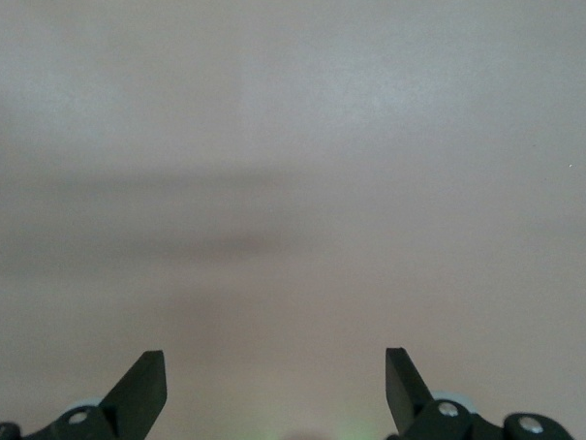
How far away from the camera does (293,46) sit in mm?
540

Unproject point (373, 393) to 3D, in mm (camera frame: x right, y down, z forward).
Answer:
(146, 315, 675)

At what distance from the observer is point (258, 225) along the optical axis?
0.61 m

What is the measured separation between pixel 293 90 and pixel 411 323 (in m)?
0.43

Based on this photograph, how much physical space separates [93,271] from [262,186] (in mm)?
326

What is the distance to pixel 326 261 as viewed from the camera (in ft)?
2.02

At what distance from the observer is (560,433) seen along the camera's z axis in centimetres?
9.0

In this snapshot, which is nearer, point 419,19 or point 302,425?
point 419,19

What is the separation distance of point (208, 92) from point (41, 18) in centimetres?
26.2

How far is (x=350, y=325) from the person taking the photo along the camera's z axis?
643 millimetres

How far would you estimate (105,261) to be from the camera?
635 millimetres

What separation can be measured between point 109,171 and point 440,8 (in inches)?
21.68

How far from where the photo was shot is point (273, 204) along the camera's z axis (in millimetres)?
598

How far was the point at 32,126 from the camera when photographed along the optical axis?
1.921 feet

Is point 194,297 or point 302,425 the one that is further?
point 302,425

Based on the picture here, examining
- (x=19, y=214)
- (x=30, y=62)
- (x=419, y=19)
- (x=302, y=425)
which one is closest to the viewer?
(x=419, y=19)

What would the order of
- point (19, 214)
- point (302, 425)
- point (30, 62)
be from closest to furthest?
point (30, 62) < point (19, 214) < point (302, 425)

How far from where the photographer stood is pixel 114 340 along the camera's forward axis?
2.203ft

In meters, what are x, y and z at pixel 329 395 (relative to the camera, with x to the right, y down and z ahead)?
(0.067, 0.320, 0.680)

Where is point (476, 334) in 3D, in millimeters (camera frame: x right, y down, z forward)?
(316, 198, 638)

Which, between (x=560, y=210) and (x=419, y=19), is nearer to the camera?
(x=419, y=19)

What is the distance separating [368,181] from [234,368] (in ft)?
1.33

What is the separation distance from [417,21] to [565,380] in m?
0.66
